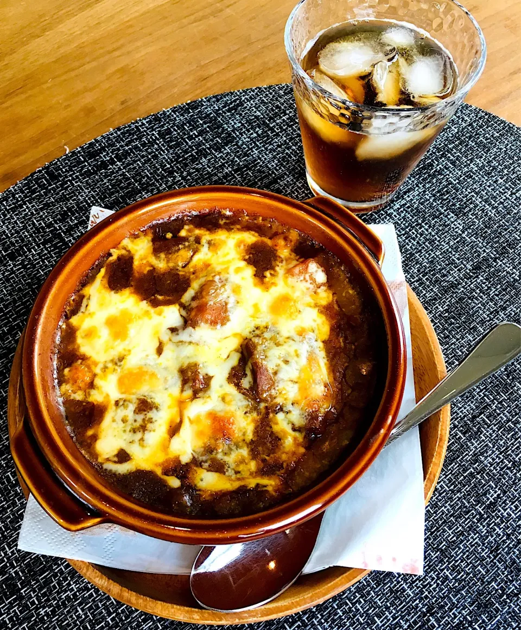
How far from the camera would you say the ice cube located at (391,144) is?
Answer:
Maybe 41.3 centimetres.
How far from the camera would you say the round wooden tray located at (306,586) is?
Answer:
Maybe 35.8 centimetres.
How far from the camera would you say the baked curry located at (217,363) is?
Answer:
Maybe 36.5 centimetres.
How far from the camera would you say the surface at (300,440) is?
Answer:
Maybe 35.6 centimetres.
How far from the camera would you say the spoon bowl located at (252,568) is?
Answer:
Maybe 36.5 centimetres.
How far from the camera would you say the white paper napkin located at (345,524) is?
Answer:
Maybe 36.8 centimetres.
